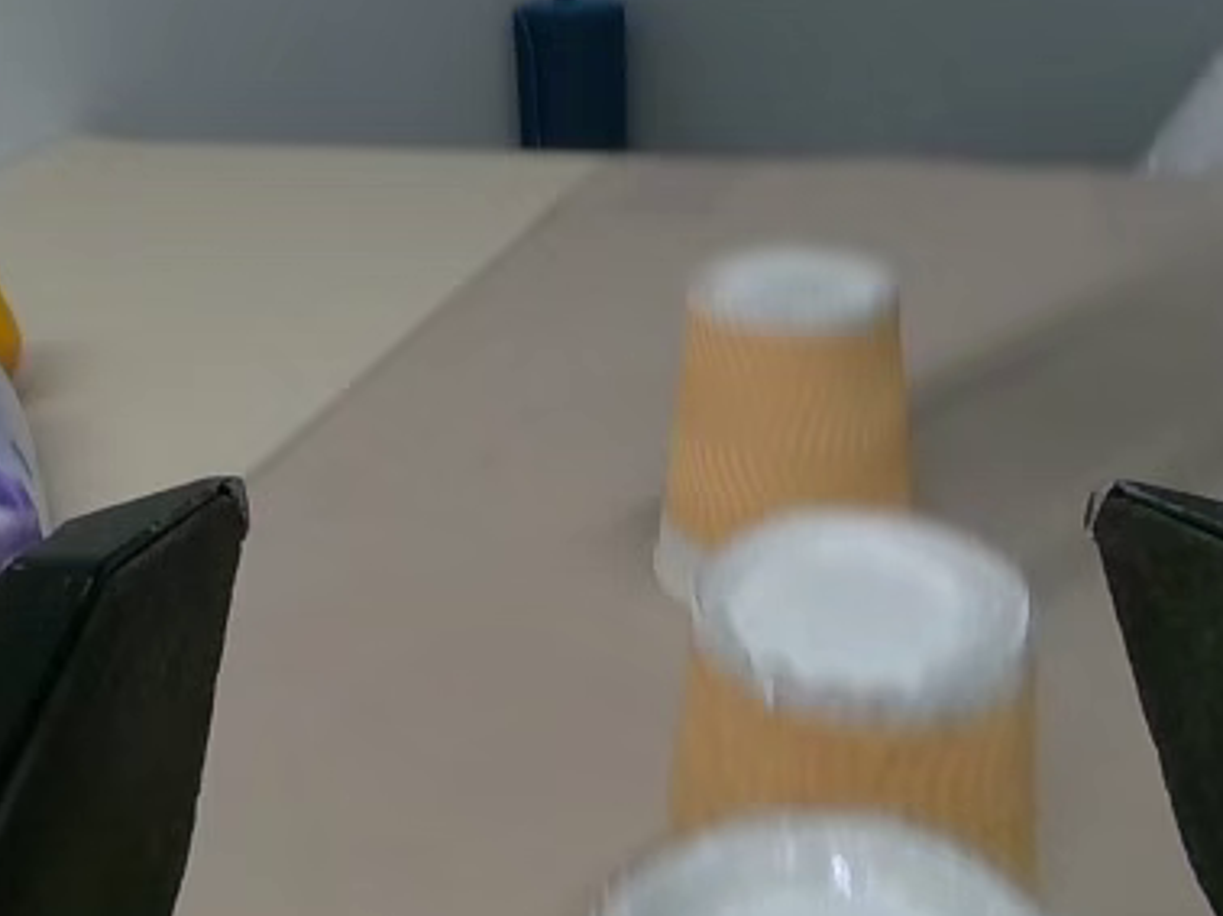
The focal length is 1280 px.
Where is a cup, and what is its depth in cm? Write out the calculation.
Location: (791, 415)
Endpoints: (674, 424), (907, 424)
Apparent size = 907 - 674 = 233 px
True size: about 5.9 cm
Distance from the camera = focal length * true size / apparent size = 1280 * 5.9 / 233 = 32.4 cm
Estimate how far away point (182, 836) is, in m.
0.09
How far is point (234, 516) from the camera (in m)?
0.10
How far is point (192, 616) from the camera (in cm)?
9.0
